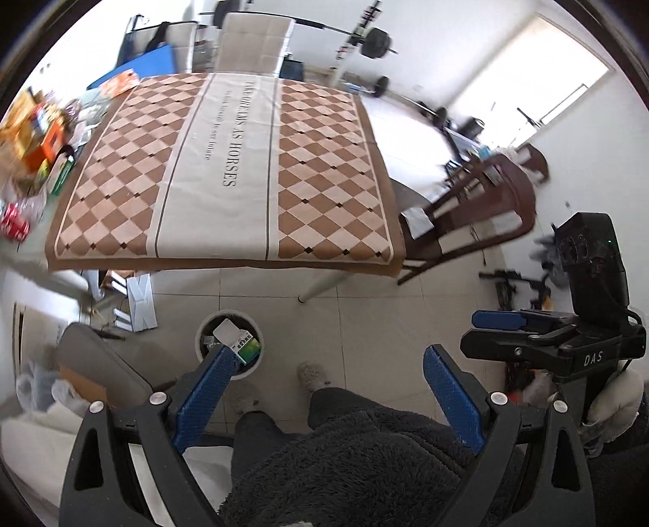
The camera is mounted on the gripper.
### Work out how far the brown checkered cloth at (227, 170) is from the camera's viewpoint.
49 cm.

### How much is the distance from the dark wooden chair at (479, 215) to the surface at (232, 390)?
131 cm.

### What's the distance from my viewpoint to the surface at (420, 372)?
131 cm.

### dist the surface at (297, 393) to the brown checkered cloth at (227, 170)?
96 cm.

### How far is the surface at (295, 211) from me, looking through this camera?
52 cm.

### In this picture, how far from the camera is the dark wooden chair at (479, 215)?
91 cm.

